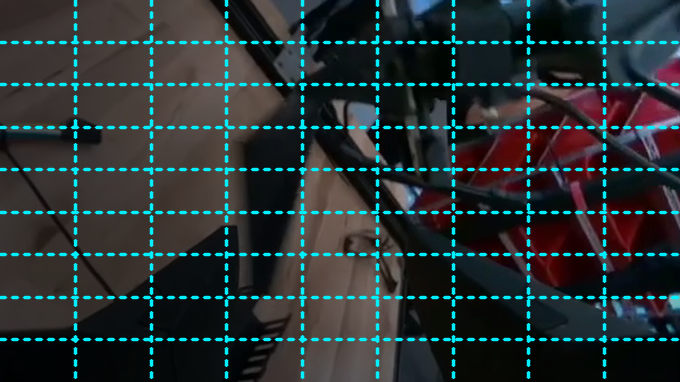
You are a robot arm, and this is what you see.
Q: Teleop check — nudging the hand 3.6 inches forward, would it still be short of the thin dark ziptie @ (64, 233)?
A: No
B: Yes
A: B
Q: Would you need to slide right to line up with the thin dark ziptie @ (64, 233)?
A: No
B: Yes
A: A
